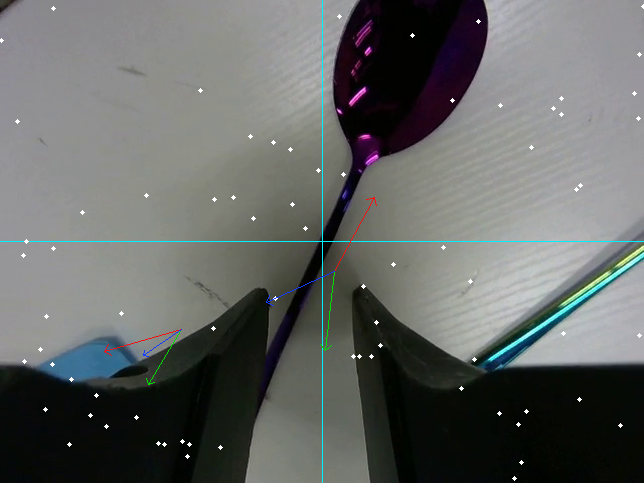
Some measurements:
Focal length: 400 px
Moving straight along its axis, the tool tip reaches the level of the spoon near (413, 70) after 39mm.
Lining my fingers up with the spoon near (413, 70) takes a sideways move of 33mm to the right.
